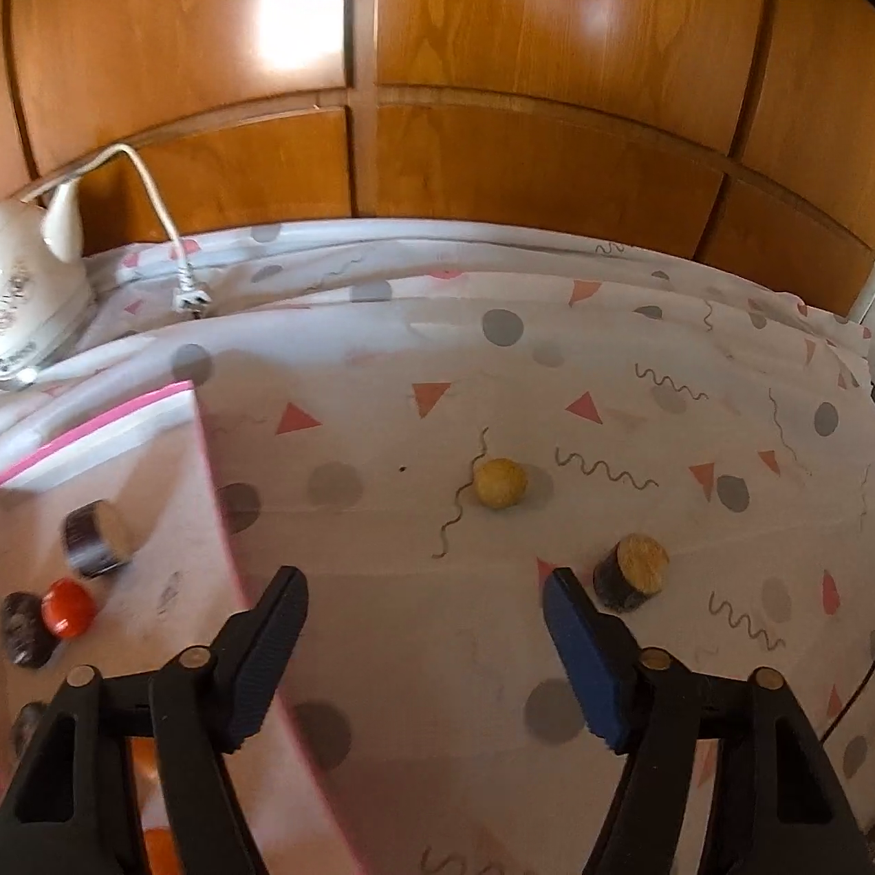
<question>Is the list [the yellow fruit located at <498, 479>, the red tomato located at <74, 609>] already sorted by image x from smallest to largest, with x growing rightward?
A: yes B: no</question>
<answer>B</answer>
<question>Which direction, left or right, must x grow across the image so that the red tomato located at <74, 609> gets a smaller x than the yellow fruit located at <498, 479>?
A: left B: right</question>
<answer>B</answer>
